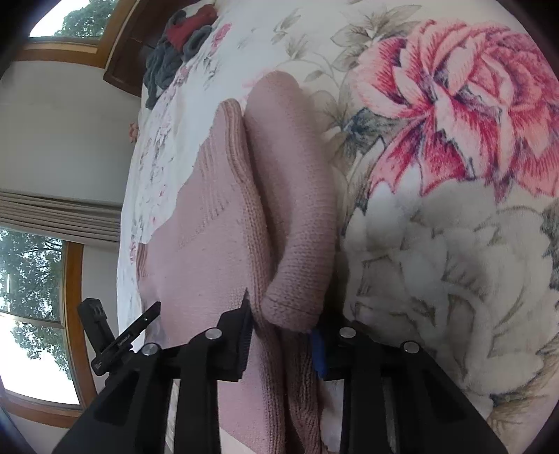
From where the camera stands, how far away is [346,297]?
91mm

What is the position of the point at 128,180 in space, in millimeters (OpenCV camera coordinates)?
(-803, -301, 896)

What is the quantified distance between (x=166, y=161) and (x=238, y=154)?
39.0 centimetres

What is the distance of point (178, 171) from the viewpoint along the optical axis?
32.9 centimetres

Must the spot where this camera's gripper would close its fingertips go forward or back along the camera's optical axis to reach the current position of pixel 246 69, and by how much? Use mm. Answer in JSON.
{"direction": "forward", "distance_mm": 49}

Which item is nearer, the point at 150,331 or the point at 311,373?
the point at 311,373

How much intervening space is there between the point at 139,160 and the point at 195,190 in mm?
803

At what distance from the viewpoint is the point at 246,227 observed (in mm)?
113

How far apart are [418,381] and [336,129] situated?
116mm

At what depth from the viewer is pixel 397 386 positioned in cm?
5.4

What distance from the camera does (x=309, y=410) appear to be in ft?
0.27

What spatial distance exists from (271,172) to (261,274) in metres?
0.05

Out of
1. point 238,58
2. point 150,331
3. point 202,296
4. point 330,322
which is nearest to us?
point 330,322

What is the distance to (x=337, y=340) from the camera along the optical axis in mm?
73

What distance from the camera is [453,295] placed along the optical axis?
0.05 m

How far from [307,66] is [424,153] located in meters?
0.11

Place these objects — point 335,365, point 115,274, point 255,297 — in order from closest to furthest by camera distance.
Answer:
point 335,365 < point 255,297 < point 115,274

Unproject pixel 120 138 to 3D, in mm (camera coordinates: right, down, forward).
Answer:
(-1353, -840, 1296)

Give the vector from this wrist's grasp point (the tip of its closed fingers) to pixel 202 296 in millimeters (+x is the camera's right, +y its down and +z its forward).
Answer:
(-66, 14, 38)

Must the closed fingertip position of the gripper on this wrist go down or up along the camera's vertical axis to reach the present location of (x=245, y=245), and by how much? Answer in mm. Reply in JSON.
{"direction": "up", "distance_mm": 32}

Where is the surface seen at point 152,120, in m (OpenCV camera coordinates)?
(-0.558, -0.511, 0.712)

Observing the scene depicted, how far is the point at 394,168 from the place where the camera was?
7.1cm

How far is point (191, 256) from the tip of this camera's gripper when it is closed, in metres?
0.11

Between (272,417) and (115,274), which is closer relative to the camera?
(272,417)

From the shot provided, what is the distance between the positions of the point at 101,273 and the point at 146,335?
1.14m

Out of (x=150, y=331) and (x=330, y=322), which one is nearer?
(x=330, y=322)

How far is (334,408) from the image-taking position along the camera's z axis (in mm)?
77
